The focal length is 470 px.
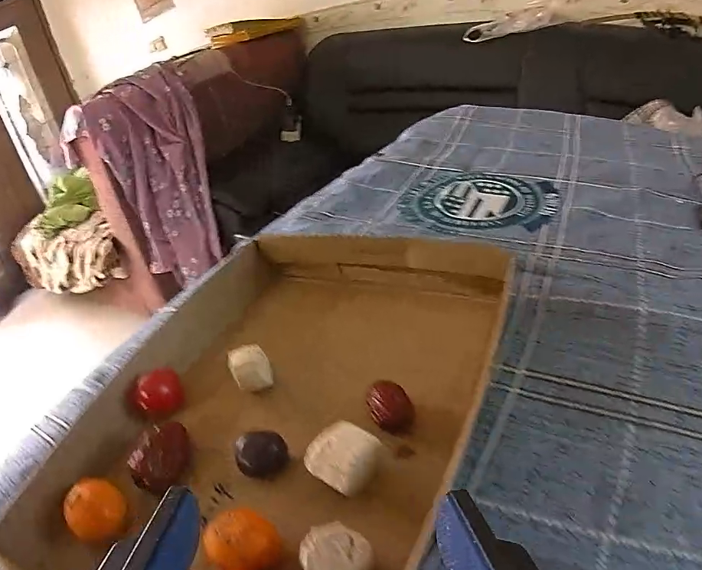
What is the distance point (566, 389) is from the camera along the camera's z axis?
23.8 cm

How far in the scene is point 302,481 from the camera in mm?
215

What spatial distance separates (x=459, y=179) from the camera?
48.4cm

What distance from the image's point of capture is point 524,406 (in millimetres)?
234

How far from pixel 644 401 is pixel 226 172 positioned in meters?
1.434

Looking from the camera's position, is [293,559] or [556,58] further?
[556,58]

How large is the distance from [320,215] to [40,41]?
11.241ft

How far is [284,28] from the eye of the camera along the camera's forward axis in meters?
1.711

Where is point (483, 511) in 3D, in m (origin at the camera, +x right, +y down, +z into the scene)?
(0.062, 0.099, 0.188)

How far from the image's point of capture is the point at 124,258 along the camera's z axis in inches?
62.56

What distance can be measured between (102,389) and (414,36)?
150.2 cm

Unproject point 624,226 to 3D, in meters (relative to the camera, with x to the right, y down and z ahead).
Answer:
(0.239, -0.061, 0.363)

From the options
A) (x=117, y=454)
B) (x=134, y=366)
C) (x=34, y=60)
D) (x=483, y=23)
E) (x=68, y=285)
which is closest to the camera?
(x=117, y=454)

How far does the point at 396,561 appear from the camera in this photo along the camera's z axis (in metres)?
0.173

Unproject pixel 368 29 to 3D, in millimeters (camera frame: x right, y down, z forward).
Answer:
(84, -1003, 1638)

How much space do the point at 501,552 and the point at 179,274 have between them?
1618mm

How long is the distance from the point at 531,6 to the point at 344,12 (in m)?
0.749

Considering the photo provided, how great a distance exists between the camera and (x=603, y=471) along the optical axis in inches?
7.51

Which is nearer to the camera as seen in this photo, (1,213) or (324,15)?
(324,15)

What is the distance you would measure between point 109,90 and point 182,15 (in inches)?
45.44

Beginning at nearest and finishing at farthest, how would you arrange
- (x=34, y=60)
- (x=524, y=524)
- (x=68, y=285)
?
1. (x=524, y=524)
2. (x=68, y=285)
3. (x=34, y=60)

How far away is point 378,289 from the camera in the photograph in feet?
1.112

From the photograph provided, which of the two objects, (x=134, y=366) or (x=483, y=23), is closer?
(x=134, y=366)
